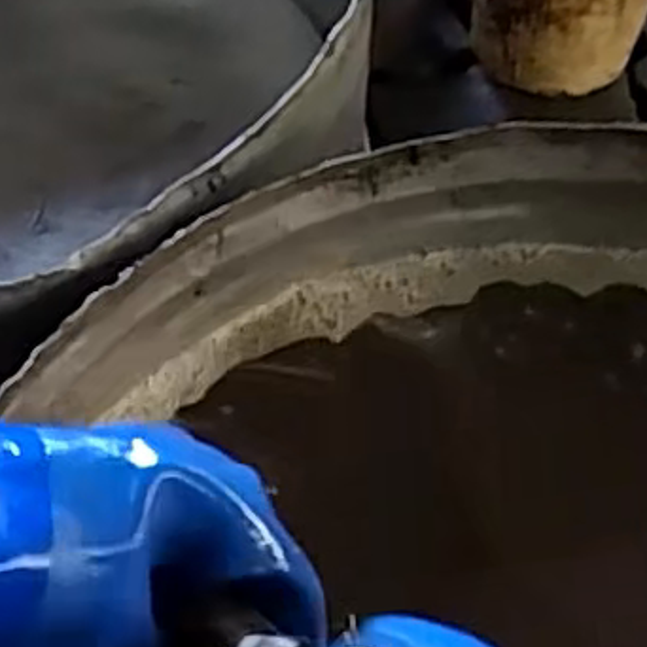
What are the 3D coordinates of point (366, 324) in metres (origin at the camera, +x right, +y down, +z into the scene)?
(0.021, 0.001, 0.621)

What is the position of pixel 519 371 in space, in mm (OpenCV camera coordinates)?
(97, 24, 616)

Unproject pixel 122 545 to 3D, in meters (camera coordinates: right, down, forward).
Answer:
(-0.061, 0.068, 0.367)

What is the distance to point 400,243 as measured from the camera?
0.636 m

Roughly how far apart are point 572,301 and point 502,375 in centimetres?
5.8

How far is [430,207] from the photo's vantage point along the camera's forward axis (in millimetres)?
617

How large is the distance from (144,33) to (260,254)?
403 mm

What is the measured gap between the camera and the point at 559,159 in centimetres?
60.6

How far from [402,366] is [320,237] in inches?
2.99

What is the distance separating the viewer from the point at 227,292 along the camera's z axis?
61.9cm

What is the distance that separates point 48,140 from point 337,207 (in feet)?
1.259

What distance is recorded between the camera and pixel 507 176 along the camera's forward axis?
0.611 metres

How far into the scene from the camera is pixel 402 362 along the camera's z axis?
614 mm

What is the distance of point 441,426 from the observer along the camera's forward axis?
59.8 cm

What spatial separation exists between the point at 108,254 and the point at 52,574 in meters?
0.214

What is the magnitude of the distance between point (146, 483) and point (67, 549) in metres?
0.032

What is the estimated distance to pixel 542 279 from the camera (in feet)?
2.127

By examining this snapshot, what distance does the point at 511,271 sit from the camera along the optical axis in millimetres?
655
